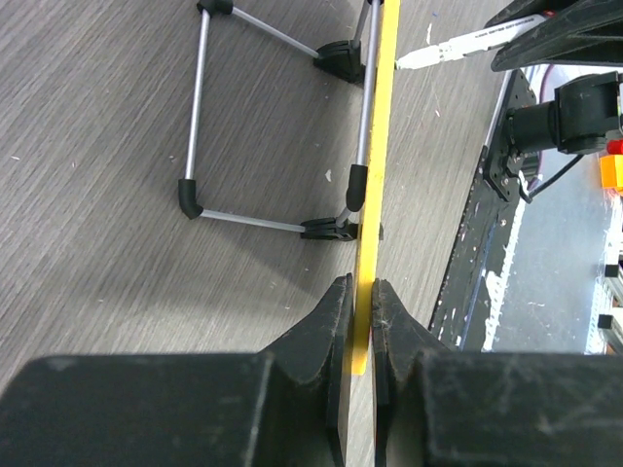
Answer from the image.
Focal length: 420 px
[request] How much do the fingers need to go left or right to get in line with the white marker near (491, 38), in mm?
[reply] 64 mm right
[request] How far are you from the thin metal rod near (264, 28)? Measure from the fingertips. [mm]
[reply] approximately 255 mm
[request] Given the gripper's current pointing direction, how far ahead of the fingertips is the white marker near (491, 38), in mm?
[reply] approximately 124 mm
